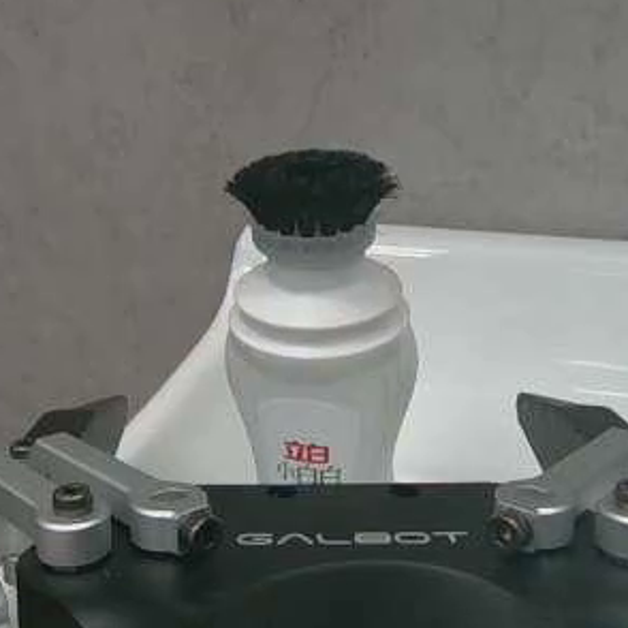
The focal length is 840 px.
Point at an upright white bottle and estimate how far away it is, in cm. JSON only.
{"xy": [321, 368], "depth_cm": 16.6}
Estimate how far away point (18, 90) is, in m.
0.41
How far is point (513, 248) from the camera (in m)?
0.34
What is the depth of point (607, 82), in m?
0.32
